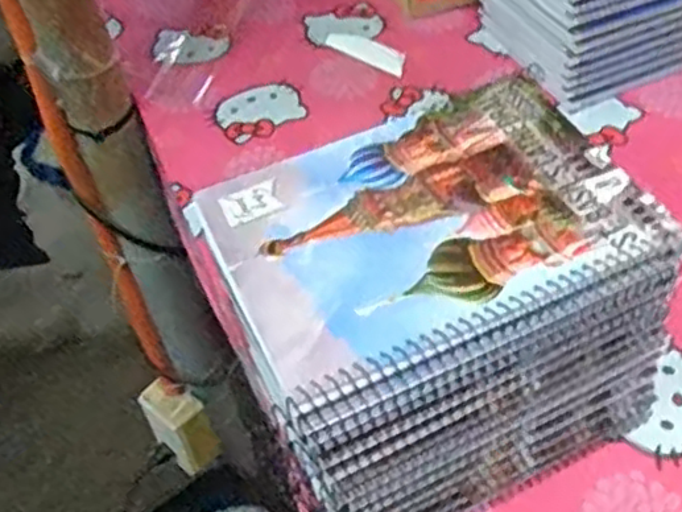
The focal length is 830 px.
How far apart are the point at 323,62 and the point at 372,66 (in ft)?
0.172

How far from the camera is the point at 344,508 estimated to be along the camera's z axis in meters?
0.414

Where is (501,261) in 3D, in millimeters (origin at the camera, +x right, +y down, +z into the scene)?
(74, 3, 378)

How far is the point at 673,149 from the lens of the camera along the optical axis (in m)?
0.656

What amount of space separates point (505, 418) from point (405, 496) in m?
0.066

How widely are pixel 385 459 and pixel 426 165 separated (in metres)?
0.151

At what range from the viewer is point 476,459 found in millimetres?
432

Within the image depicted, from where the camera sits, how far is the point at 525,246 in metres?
0.383

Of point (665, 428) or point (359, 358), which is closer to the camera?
point (359, 358)

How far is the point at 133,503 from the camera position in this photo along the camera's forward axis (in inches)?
43.84

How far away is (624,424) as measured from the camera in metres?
0.478

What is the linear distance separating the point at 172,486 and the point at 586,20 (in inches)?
30.73

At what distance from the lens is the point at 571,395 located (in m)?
0.434

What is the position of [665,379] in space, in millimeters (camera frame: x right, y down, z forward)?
(203, 77, 509)

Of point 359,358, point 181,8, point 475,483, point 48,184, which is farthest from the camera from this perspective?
point 48,184

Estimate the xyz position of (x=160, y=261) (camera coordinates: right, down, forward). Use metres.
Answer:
(-0.189, 0.006, 0.875)

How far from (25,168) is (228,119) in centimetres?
75.2

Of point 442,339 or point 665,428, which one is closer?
point 442,339

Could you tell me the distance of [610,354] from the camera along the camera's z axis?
0.426 meters

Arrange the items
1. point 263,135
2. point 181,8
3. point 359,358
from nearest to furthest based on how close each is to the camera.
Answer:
1. point 359,358
2. point 263,135
3. point 181,8

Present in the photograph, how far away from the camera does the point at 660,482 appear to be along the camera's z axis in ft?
1.531

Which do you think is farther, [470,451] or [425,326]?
[470,451]

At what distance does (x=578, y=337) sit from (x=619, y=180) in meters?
0.081
